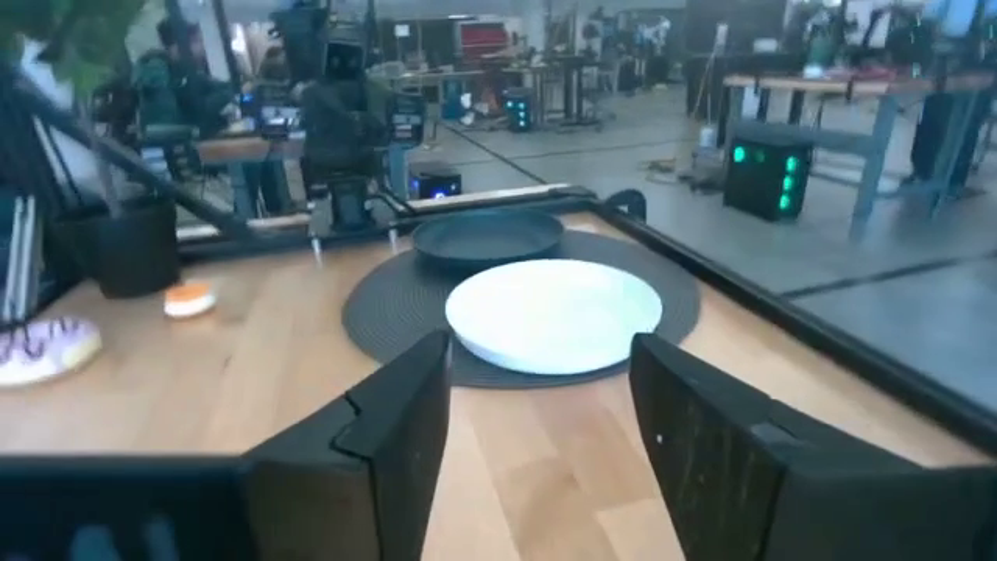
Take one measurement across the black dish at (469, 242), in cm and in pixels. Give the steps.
True size ≈ 18.8 cm
Edge pixels: (416, 249), (562, 228)
Size in pixels = √((562 - 416)² + (249 - 228)²) = 148 px
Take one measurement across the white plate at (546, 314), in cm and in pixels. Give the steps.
True size ≈ 18.6 cm
Edge pixels: (447, 317), (659, 317)
Size in pixels = 659 - 447 = 212 px
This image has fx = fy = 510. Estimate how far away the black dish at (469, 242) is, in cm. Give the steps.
Depth = focal length · true size / size in pixels = 510 · 18.8 / 148 = 64.8 cm
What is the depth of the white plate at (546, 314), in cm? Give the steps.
Depth = focal length · true size / size in pixels = 510 · 18.6 / 212 = 44.7 cm
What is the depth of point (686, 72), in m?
4.613
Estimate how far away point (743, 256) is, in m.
2.899
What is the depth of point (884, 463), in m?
0.060
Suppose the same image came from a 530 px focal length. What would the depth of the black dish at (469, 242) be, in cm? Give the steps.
Depth = focal length · true size / size in pixels = 530 · 18.8 / 148 = 67.3 cm
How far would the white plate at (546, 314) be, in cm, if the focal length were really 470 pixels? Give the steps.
Depth = focal length · true size / size in pixels = 470 · 18.6 / 212 = 41.2 cm
